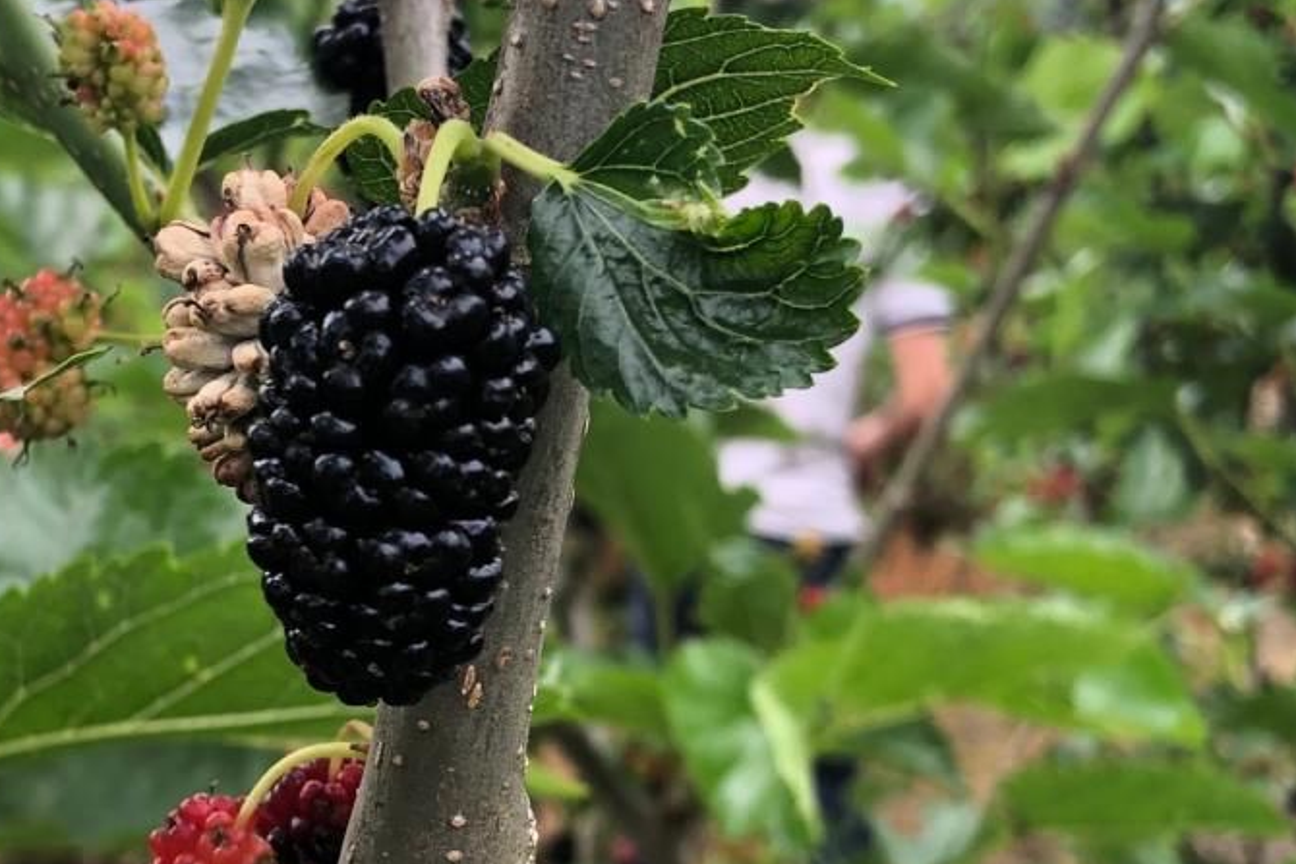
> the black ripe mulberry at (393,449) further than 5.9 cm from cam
yes
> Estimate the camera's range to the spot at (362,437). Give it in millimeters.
About 144 mm from the camera.
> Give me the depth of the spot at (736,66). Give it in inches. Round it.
Close to 6 in.
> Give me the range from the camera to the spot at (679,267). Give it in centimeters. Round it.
Approximately 15 cm.
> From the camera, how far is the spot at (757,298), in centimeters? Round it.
It's about 15 cm away.
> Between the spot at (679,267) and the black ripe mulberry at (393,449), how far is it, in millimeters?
Roughly 18 mm.
